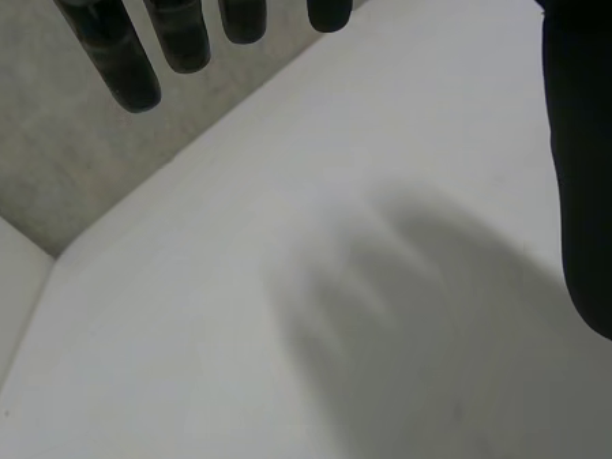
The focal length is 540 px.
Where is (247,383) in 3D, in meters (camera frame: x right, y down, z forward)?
(-0.025, 0.067, 0.235)

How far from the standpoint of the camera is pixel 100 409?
0.31 m

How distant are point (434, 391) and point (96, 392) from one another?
23.6 cm

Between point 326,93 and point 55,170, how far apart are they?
37.3cm

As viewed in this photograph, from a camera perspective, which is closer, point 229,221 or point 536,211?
point 536,211

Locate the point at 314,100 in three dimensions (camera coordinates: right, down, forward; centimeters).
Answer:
(0.8, -11.4, 47.2)

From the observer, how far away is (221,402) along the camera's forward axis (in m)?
0.24

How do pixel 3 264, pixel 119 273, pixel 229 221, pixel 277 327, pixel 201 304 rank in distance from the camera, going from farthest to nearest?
pixel 3 264 > pixel 119 273 > pixel 229 221 > pixel 201 304 > pixel 277 327

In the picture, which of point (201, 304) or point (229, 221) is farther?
point (229, 221)

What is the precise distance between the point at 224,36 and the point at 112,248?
0.914 feet

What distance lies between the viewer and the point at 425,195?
0.25 meters

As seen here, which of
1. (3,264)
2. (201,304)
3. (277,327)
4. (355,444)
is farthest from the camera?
(3,264)

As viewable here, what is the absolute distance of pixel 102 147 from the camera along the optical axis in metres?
0.66

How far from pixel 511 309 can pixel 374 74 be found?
294 mm

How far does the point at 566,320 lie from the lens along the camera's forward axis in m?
0.15

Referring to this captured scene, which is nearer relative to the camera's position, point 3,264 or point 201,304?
point 201,304

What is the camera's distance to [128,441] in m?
0.27

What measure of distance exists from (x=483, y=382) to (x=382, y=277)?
7.6cm

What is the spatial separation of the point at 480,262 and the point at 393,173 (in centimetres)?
10.0

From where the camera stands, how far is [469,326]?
0.18 metres

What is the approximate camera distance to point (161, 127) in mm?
664

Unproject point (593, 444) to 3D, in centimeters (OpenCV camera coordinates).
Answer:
(7.1, 5.4, 12.6)

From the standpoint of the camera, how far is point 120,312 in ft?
1.31
